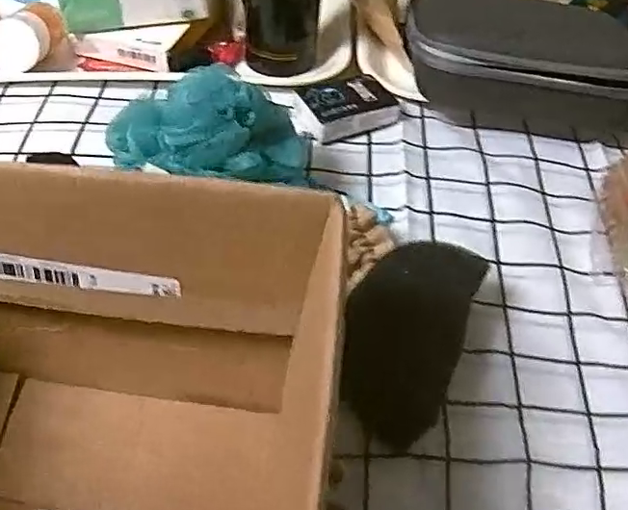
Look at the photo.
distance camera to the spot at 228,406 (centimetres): 39.1
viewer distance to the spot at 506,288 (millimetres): 481
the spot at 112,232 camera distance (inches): 11.9
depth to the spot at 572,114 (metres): 0.569
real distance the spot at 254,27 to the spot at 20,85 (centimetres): 21.8
